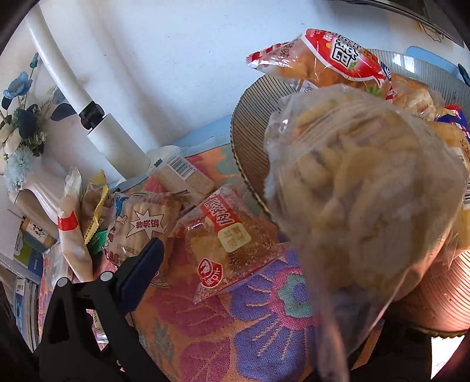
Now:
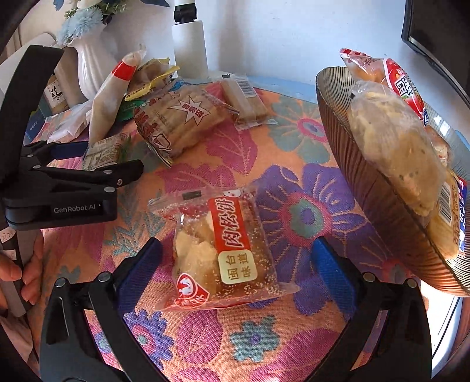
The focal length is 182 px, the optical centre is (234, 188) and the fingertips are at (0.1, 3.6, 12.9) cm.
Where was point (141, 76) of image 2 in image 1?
[85, 209]
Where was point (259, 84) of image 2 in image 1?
[195, 148]
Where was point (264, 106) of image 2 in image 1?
[208, 179]
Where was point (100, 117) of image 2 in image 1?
[78, 264]
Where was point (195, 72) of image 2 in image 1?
[135, 168]
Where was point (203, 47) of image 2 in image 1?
[128, 138]
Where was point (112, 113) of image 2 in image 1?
[84, 256]
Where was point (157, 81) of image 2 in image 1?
[100, 210]
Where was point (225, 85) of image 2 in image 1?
[159, 178]
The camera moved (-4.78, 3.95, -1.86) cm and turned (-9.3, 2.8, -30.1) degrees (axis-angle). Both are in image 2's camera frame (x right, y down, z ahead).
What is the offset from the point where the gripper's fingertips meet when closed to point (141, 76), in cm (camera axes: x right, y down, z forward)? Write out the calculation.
Match in image 1: (85, 209)
Lens distortion: too large to triangulate
Depth: about 14.9 cm
Right of the camera: about -10.0 cm
Down from the camera: about -12.1 cm
From the fingertips = (right, down, depth) - fingertips = (-10.0, -12.1, 14.9) - (0.1, 3.6, 12.9) = (-10.1, -15.7, 2.0) cm
Would closing now pinch that exact spot? no
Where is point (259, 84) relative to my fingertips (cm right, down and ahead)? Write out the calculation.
Match in image 1: (195, 148)
Lens distortion: too large to triangulate
Depth: about 20.6 cm
Right of the camera: about 3.2 cm
Down from the camera: about -13.4 cm
From the fingertips = (right, down, depth) - fingertips = (3.2, -13.4, 20.6) - (0.1, 3.6, 12.9) = (3.1, -17.0, 7.7) cm
Would closing now pinch that exact spot? no
